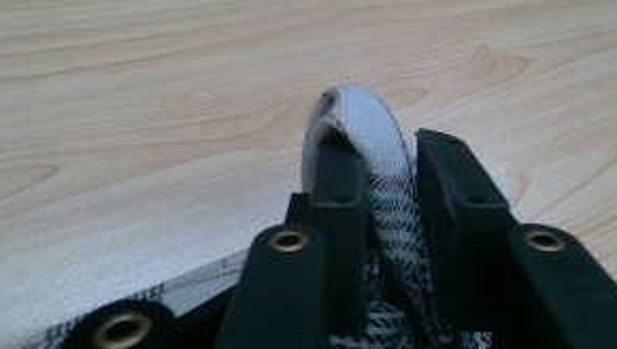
How far from the camera would you say pixel (360, 156) is? (Unit: metres) Answer in JSON. Answer: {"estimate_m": 0.092}
Find the depth of pixel (118, 209). (Unit: metres) Answer in JSON. Answer: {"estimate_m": 0.179}
ok so pixel (296, 20) and pixel (549, 179), which one is further away from the camera in this shot
Answer in JSON. Answer: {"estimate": "pixel (296, 20)"}
If you stretched a string from pixel (360, 156) straight to pixel (337, 262), how long would it be? (Unit: metres) Answer in JSON. Answer: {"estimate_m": 0.025}
Please identify which of pixel (396, 13) and pixel (354, 220) is nearest the camera. Answer in JSON. Answer: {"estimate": "pixel (354, 220)"}
what is distance between pixel (396, 13) and pixel (549, 179)
(Unit: metres) Answer in JSON. Answer: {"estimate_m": 0.119}
Find the distance between pixel (337, 262) and the camera. (Unit: metres) Answer in JSON. Answer: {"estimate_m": 0.076}
